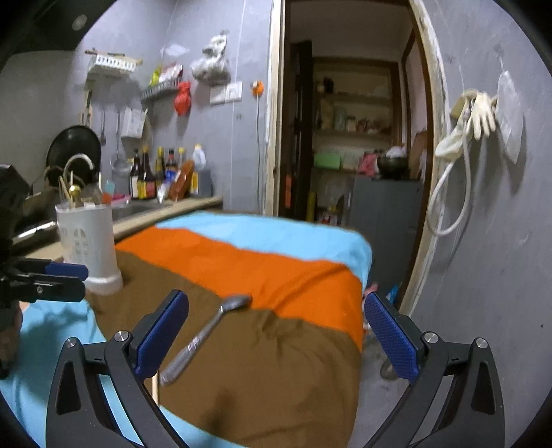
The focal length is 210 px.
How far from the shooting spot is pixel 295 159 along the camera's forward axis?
155.3 cm

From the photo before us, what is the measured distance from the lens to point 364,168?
1608 millimetres

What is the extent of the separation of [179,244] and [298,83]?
62.90 inches

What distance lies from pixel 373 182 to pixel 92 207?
1177 millimetres

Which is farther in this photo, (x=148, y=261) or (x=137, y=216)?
(x=137, y=216)

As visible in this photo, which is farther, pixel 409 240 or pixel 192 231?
pixel 409 240

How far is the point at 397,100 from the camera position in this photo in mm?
1460

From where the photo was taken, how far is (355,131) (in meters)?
1.78

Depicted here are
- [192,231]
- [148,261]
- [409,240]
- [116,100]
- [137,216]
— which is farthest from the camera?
[409,240]

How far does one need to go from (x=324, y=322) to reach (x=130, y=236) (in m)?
0.56

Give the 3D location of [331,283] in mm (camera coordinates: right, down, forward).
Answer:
(88, 82, 311)

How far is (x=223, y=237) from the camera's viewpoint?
0.46 metres

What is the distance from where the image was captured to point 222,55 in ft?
2.36

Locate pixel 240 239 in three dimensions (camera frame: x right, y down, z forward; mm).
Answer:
(-72, 20, 456)

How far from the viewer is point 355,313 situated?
259 mm

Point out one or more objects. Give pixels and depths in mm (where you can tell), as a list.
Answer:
- doorway [352, 131]: 1795 mm
- hose [467, 172]
- cloth [276, 262]: 371 mm

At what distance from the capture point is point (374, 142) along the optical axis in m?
1.78

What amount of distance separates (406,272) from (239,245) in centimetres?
89.2
